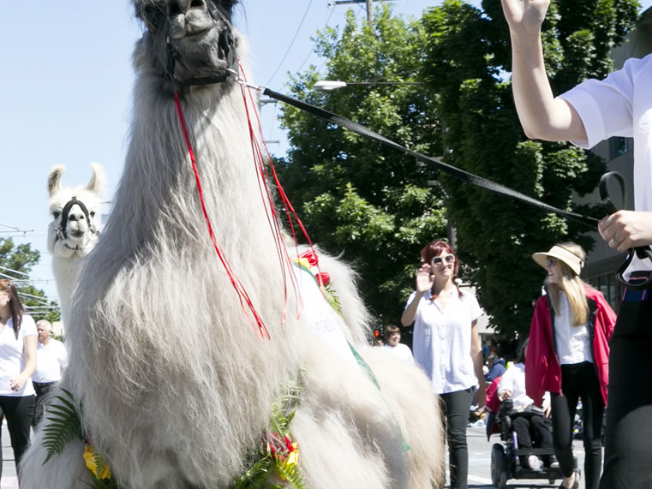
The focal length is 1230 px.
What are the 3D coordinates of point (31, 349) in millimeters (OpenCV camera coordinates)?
(-2449, 875, 10227)

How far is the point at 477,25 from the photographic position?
2787 cm

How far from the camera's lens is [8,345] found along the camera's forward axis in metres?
10.2

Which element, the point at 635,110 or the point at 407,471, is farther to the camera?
the point at 407,471

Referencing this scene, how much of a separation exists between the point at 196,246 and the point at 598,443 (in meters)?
6.22

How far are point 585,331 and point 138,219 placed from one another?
6.07 metres

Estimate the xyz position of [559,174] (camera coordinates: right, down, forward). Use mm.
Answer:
(5151, -1547, 26925)

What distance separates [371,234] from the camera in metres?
37.1

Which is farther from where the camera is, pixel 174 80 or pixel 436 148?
pixel 436 148

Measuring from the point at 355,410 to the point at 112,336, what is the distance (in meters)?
0.84

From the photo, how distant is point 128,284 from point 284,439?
0.65m

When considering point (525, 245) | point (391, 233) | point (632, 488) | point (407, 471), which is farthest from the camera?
point (391, 233)

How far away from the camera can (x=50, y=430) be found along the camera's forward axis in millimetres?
3822

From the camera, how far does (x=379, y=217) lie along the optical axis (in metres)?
37.4

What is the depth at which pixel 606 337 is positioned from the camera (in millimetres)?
9125

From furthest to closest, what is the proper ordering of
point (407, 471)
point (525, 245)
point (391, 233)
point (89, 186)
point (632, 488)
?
point (391, 233), point (525, 245), point (89, 186), point (407, 471), point (632, 488)

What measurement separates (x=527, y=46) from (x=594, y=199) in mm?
31160

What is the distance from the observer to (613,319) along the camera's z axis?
919 centimetres

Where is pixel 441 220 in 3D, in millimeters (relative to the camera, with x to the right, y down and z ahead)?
(3543, -735, 37514)

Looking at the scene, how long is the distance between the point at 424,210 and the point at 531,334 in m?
28.9

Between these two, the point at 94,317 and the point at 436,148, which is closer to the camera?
the point at 94,317

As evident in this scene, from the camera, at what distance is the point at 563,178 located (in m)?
27.1

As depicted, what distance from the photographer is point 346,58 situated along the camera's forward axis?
1661 inches
